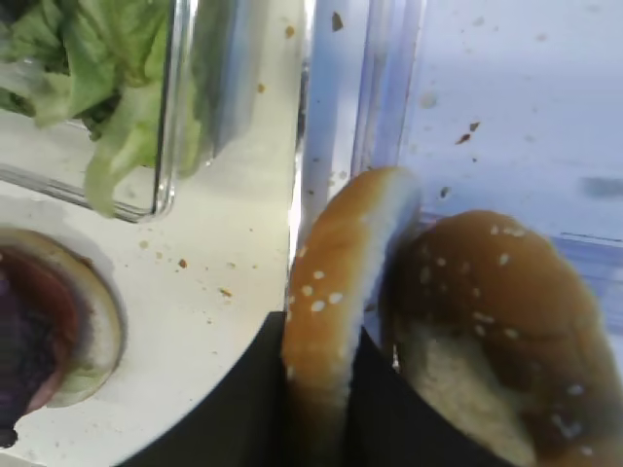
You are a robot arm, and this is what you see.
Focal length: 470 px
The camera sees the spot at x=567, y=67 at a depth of 15 centimetres.
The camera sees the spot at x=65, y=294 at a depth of 21 centimetres.
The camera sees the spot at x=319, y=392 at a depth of 8 centimetres.
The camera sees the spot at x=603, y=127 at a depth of 16 centimetres.
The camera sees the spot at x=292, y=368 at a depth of 8 centimetres.
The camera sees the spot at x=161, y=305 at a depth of 22 centimetres.
